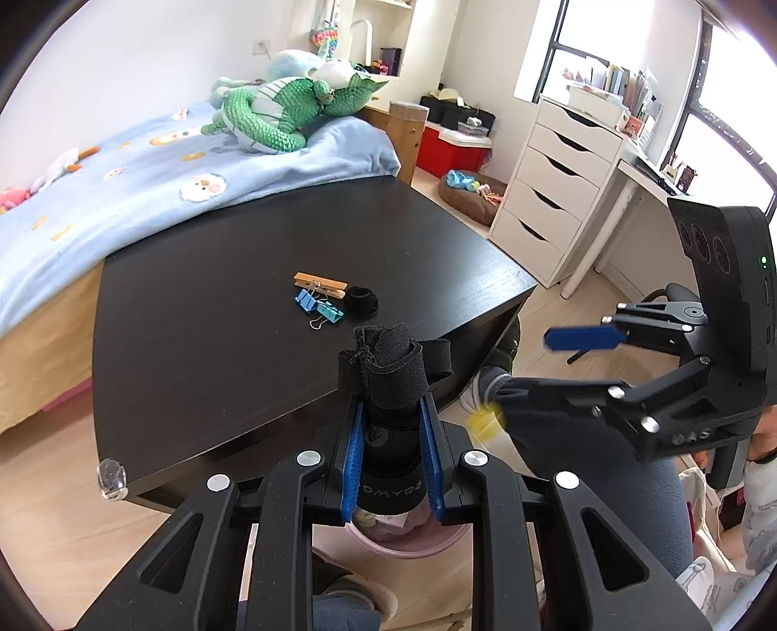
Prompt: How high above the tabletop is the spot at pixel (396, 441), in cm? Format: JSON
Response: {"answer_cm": 13.1}

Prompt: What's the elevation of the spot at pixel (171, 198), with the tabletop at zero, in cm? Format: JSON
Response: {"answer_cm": 3.8}

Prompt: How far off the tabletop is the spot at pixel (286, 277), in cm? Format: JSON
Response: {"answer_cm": 0.0}

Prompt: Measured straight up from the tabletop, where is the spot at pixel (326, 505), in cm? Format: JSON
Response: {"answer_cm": 15.4}

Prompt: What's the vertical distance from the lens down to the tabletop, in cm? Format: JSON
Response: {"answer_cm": 23.6}

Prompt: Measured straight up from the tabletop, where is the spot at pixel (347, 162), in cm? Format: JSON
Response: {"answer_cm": 3.3}

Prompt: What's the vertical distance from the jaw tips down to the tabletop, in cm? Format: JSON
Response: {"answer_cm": 11.5}

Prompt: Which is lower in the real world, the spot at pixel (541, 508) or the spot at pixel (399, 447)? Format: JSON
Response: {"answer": "spot at pixel (399, 447)"}

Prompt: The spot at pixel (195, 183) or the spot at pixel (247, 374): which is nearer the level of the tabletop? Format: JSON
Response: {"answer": "spot at pixel (247, 374)"}

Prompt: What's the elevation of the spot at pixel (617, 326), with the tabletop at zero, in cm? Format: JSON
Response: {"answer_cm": 14.2}

